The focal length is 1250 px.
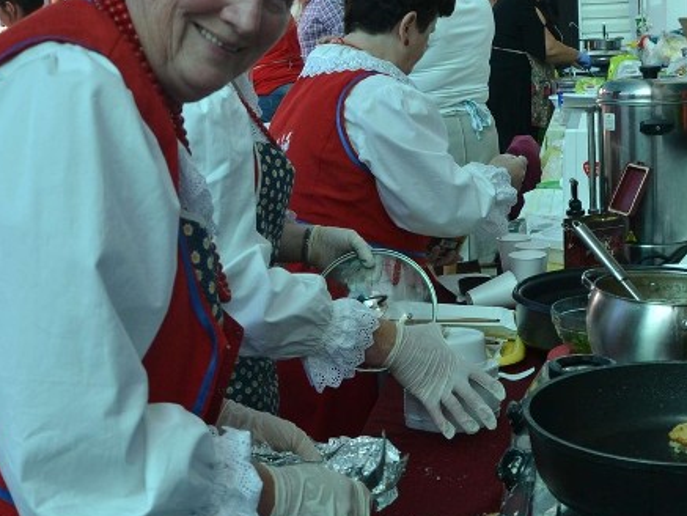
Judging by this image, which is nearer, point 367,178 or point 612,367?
point 612,367

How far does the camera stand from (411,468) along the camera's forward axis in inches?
87.1

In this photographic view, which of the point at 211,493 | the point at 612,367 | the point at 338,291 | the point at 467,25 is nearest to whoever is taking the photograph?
the point at 211,493

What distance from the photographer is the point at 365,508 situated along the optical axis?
5.41 ft

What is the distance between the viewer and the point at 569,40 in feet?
42.2

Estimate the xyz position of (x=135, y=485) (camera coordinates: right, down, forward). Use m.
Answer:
(-0.21, 0.23, 1.25)

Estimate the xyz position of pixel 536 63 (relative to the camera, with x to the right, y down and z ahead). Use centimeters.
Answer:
(130, -130, 841)

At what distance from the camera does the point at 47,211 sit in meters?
1.17

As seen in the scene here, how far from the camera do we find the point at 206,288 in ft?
4.71

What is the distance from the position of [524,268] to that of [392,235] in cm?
38

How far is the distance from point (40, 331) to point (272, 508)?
18.8 inches

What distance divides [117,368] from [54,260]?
0.41 feet

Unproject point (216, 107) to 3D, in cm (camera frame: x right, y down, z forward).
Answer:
(-24, -29, 236)

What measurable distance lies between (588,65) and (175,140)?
29.0 ft

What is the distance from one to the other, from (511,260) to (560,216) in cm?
98

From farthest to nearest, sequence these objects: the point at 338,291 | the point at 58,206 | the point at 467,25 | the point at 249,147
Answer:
the point at 467,25, the point at 338,291, the point at 249,147, the point at 58,206

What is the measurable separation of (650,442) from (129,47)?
0.92 meters

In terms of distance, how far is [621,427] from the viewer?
1.80 metres

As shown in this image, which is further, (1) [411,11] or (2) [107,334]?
(1) [411,11]

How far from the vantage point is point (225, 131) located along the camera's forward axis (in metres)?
2.36

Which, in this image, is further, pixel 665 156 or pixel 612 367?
pixel 665 156

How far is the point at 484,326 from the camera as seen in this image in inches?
112

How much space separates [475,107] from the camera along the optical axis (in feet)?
20.0
